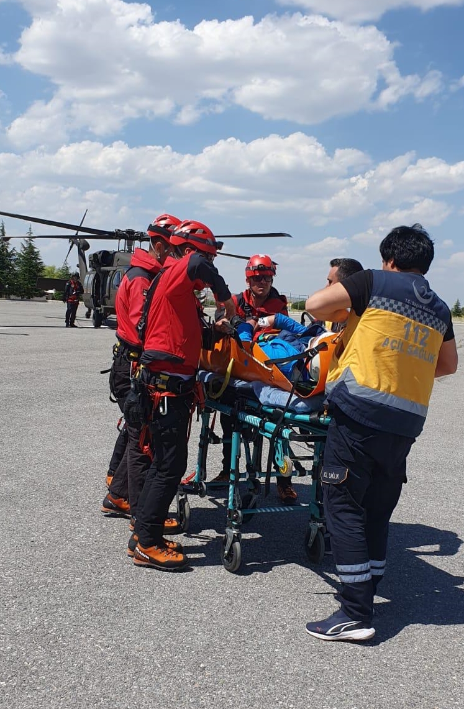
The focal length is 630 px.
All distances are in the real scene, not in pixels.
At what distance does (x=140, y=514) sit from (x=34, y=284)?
190 feet

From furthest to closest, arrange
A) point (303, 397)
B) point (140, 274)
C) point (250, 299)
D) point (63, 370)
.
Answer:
point (63, 370)
point (250, 299)
point (140, 274)
point (303, 397)

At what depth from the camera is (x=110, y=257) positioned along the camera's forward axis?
78.7ft

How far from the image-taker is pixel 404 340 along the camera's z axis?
10.4 ft

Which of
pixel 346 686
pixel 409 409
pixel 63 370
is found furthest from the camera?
pixel 63 370

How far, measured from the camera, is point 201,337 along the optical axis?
4.11 meters

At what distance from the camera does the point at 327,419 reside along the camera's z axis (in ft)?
11.9

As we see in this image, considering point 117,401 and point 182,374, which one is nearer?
point 182,374

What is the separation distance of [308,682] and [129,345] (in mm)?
2587

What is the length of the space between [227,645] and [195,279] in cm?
201

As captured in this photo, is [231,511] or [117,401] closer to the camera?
[231,511]

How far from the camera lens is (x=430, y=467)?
6.82 meters

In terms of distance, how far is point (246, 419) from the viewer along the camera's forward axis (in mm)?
4113

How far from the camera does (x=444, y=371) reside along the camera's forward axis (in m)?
3.55

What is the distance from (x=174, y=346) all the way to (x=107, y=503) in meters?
1.59

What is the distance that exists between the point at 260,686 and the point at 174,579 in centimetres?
120

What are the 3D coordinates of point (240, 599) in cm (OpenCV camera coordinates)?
(5, 138, 354)

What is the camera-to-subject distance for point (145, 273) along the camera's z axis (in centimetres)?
450

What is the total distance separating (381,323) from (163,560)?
198 cm

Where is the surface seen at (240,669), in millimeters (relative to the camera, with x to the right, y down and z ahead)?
(36, 1402, 2803)

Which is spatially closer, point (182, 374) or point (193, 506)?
point (182, 374)

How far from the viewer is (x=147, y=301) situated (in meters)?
4.04

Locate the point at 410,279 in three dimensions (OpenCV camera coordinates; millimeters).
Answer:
(901, -380, 3182)
